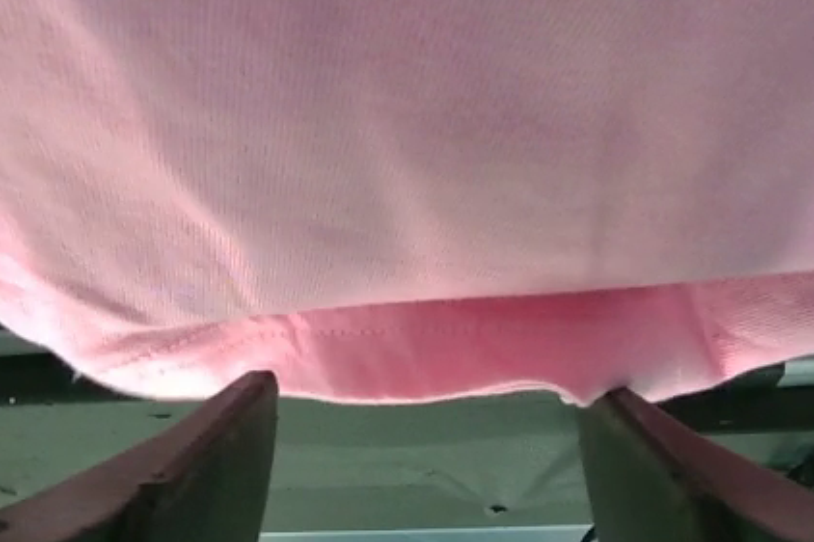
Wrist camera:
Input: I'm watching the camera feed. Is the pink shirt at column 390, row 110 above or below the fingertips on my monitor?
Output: Above
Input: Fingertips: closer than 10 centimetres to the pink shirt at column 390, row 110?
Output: Yes
